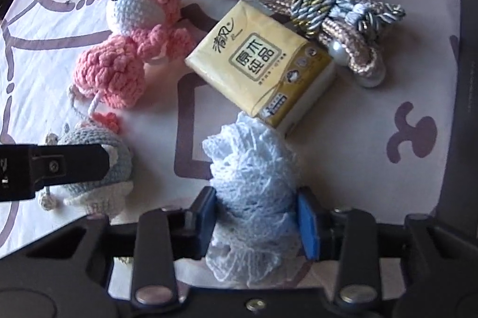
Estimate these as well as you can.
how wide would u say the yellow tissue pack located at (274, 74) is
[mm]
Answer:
About 52 mm across.
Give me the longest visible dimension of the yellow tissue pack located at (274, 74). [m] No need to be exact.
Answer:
0.07 m end to end.
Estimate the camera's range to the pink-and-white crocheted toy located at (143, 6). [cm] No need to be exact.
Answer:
21 cm, roughly.
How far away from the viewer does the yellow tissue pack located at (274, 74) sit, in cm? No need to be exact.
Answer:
Estimated at 19 cm.
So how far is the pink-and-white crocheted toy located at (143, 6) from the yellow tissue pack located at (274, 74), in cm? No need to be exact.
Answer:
I get 10 cm.
